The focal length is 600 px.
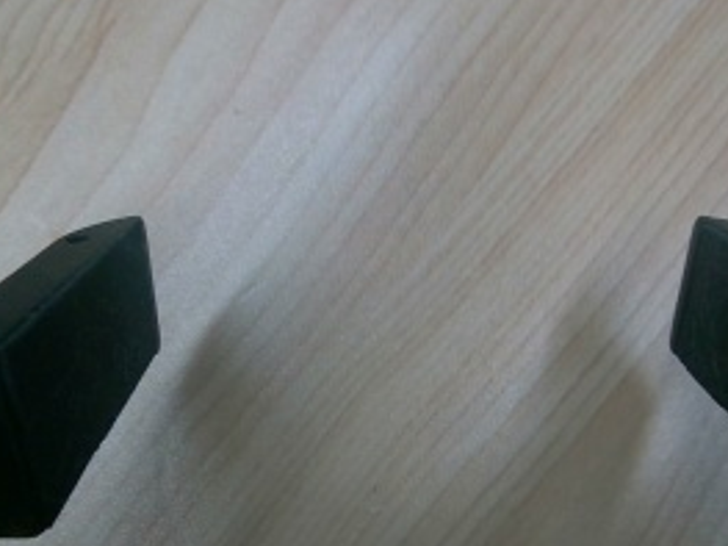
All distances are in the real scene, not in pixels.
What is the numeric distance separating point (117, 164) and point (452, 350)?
76mm

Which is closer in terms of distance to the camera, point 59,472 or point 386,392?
point 59,472

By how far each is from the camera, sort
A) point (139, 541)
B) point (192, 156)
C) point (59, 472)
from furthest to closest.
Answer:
point (192, 156), point (139, 541), point (59, 472)

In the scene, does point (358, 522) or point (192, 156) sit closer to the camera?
point (358, 522)

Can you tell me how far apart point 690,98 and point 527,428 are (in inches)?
3.05

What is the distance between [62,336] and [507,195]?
8.2cm

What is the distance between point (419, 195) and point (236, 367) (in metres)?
0.047

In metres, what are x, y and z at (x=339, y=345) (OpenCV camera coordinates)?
(-0.004, 0.013, 0.109)

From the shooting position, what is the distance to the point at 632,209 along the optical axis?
0.116m

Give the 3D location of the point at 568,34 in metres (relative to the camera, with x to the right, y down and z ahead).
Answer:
(0.045, -0.052, 0.129)

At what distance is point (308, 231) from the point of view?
0.379 feet

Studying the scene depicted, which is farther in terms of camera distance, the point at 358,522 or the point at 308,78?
the point at 308,78

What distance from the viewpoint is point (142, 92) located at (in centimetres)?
12.6

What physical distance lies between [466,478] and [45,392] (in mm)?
67

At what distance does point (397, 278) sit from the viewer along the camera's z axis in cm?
11.2

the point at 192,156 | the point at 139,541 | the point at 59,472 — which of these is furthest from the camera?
the point at 192,156

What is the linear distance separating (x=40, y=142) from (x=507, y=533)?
116 mm

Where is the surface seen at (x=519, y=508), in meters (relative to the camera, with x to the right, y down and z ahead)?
(0.026, 0.039, 0.100)

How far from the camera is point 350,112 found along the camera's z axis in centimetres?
12.3

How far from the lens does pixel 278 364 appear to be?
0.355 ft

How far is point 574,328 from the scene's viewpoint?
10.9 centimetres

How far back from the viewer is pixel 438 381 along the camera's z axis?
107 mm

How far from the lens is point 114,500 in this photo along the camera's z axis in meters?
0.103
